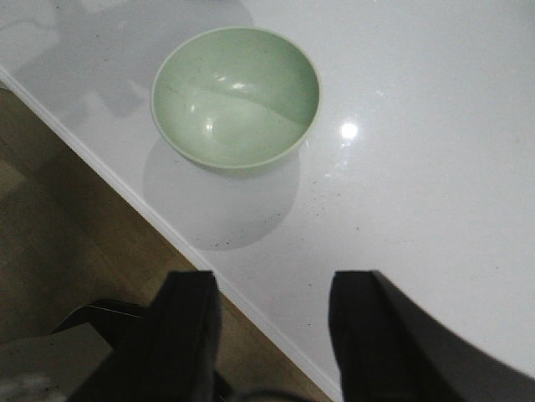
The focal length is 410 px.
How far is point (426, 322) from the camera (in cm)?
8.4
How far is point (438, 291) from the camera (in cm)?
32.5
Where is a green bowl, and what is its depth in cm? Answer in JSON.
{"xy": [236, 90], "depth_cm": 37.4}
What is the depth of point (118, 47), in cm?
42.1
